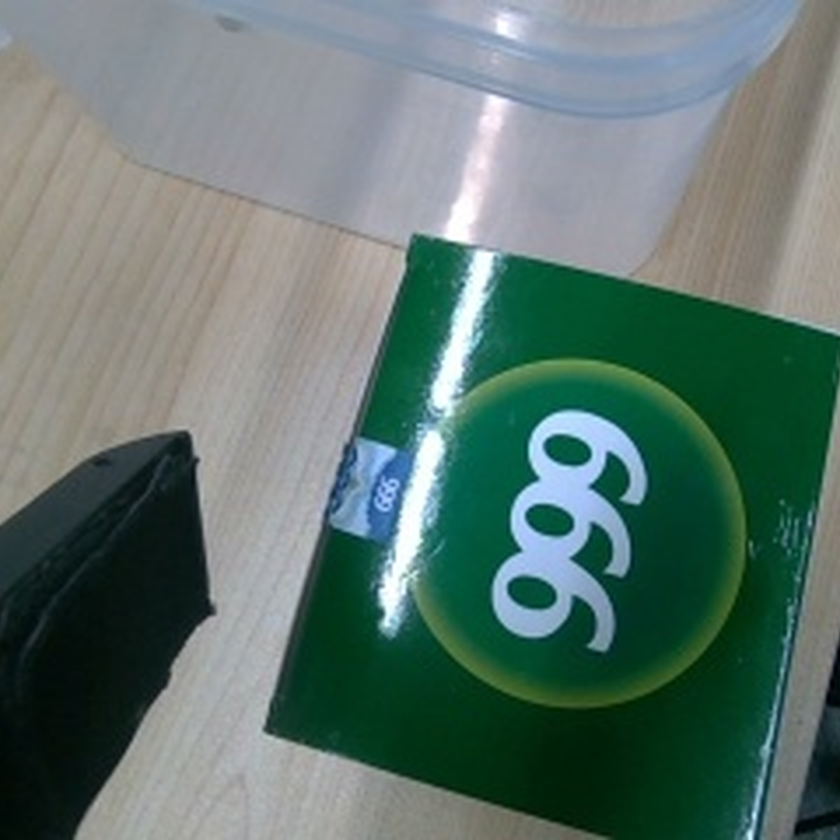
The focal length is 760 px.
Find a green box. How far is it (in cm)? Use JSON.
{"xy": [540, 645], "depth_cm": 11.4}
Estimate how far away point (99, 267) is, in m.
0.214
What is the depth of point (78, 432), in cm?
20.4
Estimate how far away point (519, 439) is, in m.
0.122
